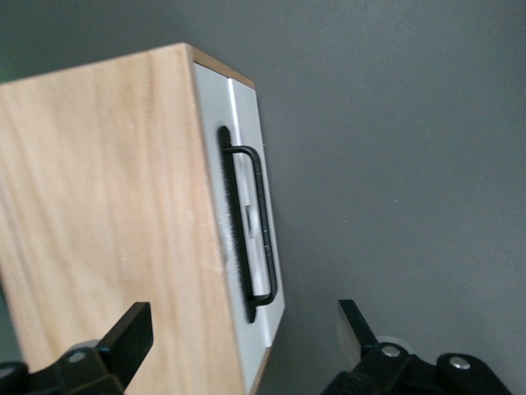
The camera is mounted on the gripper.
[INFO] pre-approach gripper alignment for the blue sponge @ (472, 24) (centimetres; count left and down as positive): not found
[INFO] can see the handle: yes
